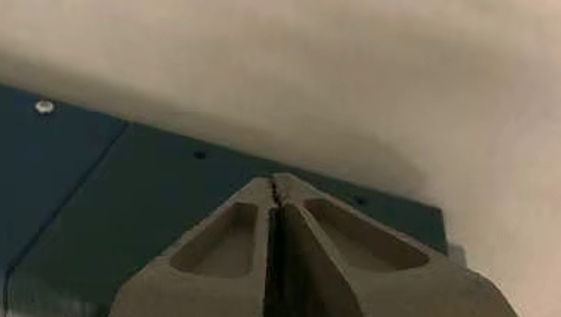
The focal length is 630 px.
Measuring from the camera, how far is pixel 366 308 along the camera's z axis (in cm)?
8.2

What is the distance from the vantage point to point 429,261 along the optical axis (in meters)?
0.095

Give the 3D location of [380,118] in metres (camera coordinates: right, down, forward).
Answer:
(0.029, -0.012, 0.189)

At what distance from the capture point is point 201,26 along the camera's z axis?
0.183 m

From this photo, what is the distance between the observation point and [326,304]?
9.9 centimetres

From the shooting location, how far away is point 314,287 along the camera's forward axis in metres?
0.105

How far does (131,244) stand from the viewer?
147mm

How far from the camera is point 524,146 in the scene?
0.609 feet

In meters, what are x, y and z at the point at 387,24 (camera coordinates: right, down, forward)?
(0.029, -0.037, 0.175)

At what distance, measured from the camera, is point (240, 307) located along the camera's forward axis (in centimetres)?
8.0

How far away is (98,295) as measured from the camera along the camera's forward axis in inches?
5.19
